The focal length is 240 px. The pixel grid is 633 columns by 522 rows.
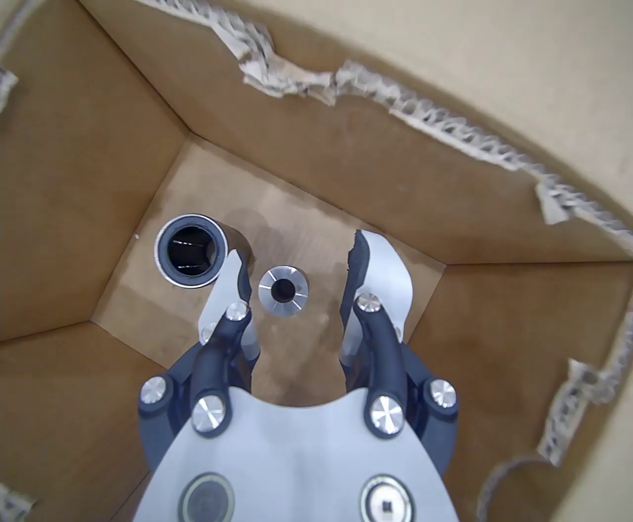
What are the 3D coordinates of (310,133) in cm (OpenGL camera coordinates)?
(0.1, 6.4, -12.6)

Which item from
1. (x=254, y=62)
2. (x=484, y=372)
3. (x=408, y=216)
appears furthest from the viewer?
(x=408, y=216)

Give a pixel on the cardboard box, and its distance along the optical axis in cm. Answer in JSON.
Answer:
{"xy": [346, 149], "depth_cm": 12.2}

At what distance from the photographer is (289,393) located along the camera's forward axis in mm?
218

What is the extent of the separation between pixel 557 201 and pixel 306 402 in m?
0.232

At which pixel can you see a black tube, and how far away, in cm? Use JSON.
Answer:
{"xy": [190, 258], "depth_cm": 17.6}

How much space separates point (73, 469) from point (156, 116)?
24.3 cm

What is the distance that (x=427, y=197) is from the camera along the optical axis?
0.127 meters

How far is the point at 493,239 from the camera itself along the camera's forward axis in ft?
0.428

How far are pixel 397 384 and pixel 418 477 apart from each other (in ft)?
0.067

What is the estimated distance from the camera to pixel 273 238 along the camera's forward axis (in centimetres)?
22.7

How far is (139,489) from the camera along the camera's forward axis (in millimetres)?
117

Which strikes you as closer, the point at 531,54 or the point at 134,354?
the point at 531,54

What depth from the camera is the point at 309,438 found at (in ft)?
0.174

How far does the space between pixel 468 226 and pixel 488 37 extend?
0.091 m

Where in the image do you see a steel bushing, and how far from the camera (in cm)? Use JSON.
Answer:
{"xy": [284, 291], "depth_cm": 17.8}

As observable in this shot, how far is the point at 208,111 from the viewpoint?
0.538ft

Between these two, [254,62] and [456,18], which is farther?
[254,62]

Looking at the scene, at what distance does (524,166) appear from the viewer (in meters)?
0.075

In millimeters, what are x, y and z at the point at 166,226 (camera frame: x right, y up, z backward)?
(-96, 17, -159)
